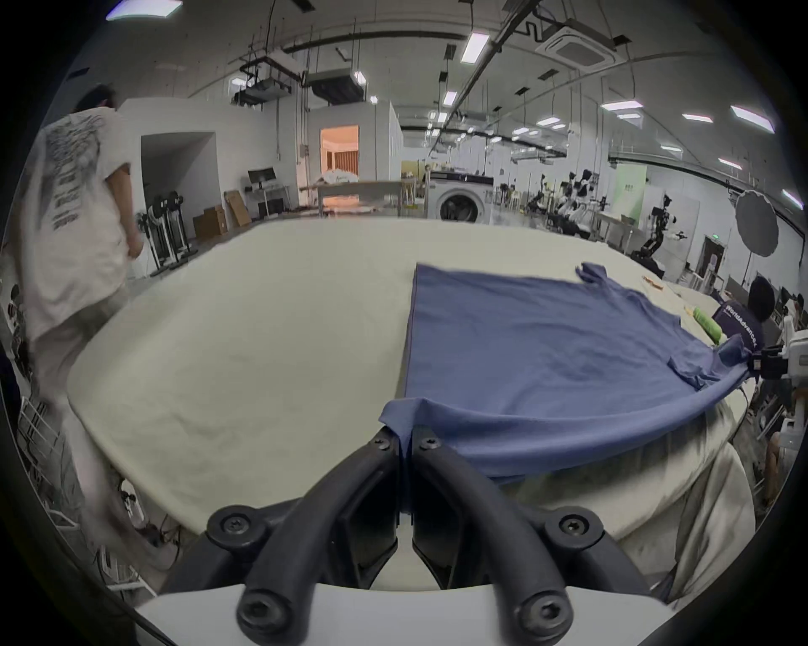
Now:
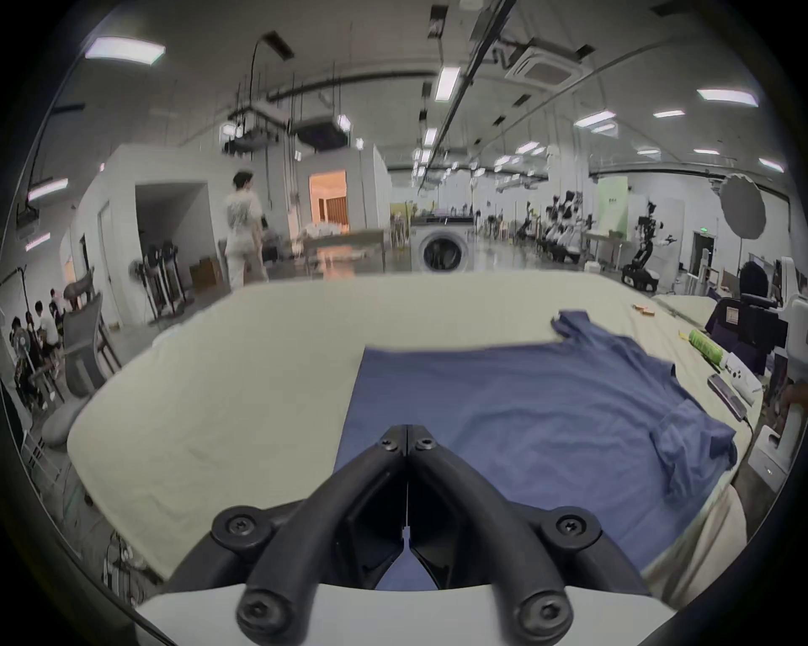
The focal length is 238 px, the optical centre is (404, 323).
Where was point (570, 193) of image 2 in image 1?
[587, 172]
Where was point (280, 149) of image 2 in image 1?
[292, 100]
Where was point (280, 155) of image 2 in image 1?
[291, 107]
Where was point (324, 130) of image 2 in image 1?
[340, 83]
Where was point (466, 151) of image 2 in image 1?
[484, 117]
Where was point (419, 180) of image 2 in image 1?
[432, 141]
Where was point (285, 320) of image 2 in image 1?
[320, 245]
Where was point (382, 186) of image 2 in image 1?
[395, 143]
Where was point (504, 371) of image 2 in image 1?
[543, 296]
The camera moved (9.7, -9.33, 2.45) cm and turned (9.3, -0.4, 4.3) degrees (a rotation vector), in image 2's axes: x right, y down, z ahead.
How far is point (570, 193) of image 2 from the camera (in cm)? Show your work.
Same point in image 1: (587, 172)
Lens distortion: too large to triangulate
Depth ≈ 367.0 cm
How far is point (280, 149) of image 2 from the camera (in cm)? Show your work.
Same point in image 1: (292, 100)
Lens distortion: too large to triangulate
Depth ≈ 476.1 cm
